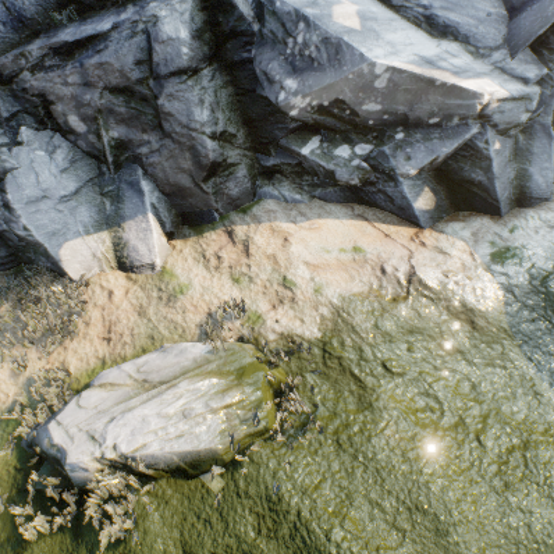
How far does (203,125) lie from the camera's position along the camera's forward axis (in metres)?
8.57

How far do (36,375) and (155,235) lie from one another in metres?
3.39

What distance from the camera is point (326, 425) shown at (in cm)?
759

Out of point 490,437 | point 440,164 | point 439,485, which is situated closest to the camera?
point 439,485

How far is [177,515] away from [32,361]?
4047mm

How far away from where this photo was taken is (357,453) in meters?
7.33

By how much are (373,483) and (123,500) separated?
12.0ft

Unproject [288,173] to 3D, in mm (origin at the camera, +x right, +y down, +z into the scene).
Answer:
(265, -2530, 10500)

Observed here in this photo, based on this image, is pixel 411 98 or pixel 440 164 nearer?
pixel 411 98

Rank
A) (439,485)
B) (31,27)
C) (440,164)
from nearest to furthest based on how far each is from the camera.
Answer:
1. (439,485)
2. (31,27)
3. (440,164)

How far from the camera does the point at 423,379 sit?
8.22 metres

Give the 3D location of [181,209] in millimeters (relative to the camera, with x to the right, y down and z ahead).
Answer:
(-2211, -1583, 9999)

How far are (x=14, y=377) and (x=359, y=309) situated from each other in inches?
262

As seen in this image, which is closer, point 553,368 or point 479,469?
point 479,469

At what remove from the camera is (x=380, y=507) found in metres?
6.93

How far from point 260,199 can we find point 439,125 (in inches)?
169

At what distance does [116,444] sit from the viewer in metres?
7.19

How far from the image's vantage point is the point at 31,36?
8140 mm

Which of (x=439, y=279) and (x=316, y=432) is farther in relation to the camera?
(x=439, y=279)

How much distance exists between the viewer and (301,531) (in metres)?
6.70

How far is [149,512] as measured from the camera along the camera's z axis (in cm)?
693

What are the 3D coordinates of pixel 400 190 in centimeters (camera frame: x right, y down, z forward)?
(277, -202, 1012)

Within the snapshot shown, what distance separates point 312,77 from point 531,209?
6299 mm
